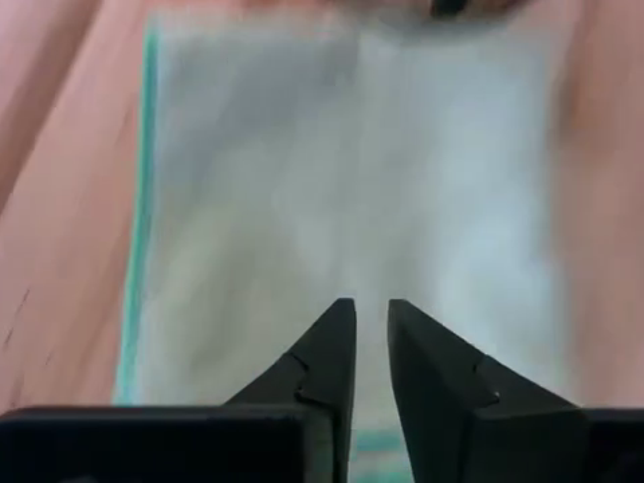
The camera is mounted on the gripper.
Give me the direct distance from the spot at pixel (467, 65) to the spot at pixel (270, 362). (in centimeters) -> Around 17cm.
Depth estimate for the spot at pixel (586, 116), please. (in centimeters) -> I'd say 21cm.
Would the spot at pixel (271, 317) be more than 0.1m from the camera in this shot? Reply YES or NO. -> YES
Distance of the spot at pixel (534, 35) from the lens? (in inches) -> 8in.
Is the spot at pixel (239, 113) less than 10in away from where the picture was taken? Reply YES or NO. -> YES
